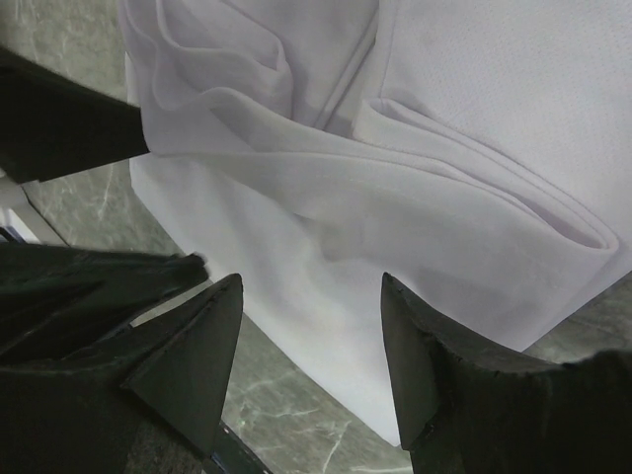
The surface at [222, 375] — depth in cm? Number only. 12.0
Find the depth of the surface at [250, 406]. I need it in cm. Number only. 31.9
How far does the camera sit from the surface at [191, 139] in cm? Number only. 16.6
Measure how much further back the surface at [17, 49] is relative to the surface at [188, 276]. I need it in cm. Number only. 17.2
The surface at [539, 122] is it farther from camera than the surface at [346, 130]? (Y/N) N.
